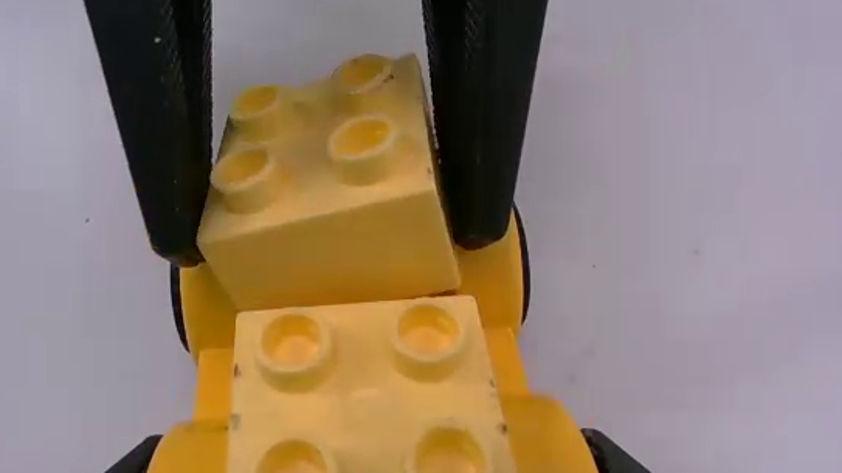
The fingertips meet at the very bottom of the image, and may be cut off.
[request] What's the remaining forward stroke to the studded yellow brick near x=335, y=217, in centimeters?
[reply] 0.8 centimeters
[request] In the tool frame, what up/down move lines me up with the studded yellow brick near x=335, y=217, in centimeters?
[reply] up 3.9 centimeters
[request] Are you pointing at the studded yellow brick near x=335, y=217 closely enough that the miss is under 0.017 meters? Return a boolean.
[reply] false
